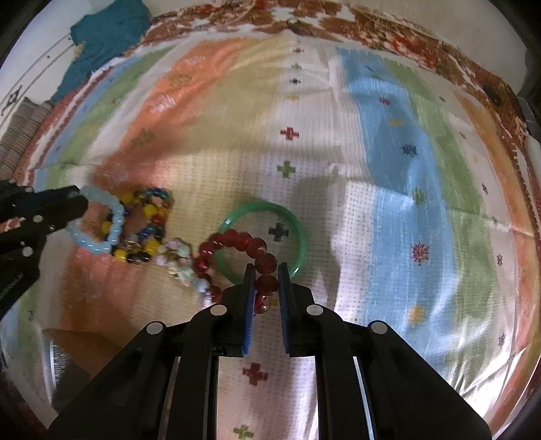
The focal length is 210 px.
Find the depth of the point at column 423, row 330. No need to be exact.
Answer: 13cm
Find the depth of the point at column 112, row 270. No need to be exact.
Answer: 16cm
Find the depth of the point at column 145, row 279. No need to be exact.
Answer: 16cm
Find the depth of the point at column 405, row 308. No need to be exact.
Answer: 14cm
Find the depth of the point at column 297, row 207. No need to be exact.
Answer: 17cm
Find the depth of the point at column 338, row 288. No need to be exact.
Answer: 15cm
